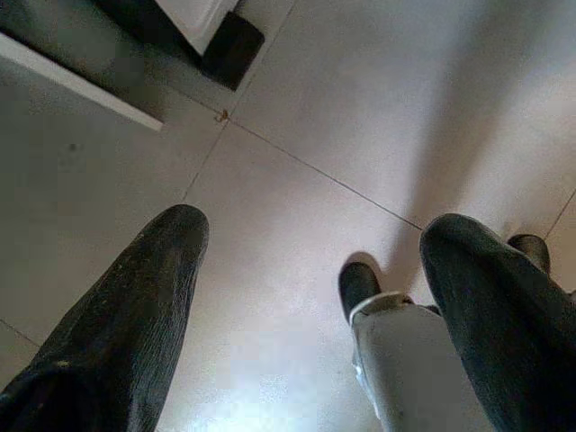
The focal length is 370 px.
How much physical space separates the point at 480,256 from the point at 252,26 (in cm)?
65.9

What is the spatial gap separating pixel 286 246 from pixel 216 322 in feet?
0.62

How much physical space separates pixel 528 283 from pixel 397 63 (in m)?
0.64

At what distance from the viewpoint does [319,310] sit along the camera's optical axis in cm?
64.3

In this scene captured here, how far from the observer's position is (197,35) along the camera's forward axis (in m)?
0.58

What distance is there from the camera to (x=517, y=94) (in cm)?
60.9

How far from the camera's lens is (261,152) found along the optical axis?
0.66 m

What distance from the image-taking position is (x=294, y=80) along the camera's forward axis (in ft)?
2.12

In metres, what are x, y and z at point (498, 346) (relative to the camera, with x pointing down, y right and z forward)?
(0.025, 0.040, 0.071)

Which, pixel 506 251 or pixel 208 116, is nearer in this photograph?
pixel 506 251

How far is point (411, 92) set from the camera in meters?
0.62

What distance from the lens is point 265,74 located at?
0.65 meters

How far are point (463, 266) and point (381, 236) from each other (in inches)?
22.06

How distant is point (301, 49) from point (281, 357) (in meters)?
0.55

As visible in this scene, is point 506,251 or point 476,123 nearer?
point 506,251

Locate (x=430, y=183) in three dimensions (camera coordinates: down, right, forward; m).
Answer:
(-0.057, 0.237, 0.624)

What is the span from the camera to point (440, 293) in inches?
3.76

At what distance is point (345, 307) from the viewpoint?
24.23 inches

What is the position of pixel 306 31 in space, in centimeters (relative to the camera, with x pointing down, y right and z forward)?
(-32.4, 2.8, 64.5)

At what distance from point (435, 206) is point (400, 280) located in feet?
0.46

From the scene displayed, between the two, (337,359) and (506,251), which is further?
(337,359)
